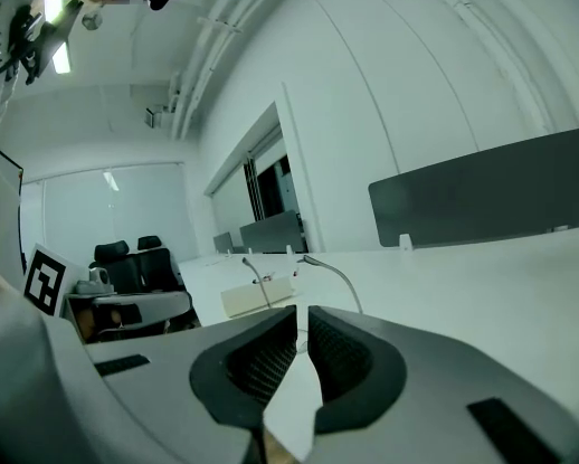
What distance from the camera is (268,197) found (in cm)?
167.2

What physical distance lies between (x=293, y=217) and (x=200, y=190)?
2420mm

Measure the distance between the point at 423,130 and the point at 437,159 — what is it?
124 millimetres

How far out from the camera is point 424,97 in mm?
414

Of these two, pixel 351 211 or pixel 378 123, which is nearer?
pixel 378 123

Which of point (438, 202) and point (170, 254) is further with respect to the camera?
point (170, 254)

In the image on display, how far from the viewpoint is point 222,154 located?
73.12 inches

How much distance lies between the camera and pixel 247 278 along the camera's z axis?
0.69 metres

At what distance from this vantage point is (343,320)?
8.2 centimetres

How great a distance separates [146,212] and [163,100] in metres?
2.00

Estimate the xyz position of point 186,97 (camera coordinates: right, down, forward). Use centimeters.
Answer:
(-144.5, -180.6, 173.1)

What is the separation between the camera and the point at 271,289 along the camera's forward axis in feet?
1.33

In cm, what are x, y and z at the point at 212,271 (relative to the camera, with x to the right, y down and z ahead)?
(-49.8, 25.7, 105.0)

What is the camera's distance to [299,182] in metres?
0.97

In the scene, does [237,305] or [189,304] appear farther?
[237,305]

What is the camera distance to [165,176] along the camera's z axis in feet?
7.72

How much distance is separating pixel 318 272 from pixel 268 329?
0.52m

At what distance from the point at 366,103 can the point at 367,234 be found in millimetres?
600

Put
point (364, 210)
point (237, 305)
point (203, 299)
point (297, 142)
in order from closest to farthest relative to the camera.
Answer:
point (237, 305)
point (203, 299)
point (364, 210)
point (297, 142)

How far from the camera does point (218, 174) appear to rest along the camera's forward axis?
2090 millimetres

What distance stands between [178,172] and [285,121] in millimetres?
2416

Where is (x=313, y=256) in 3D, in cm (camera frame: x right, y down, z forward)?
(12.2, 12.6, 85.3)

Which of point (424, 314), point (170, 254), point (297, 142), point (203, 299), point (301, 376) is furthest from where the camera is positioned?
point (170, 254)
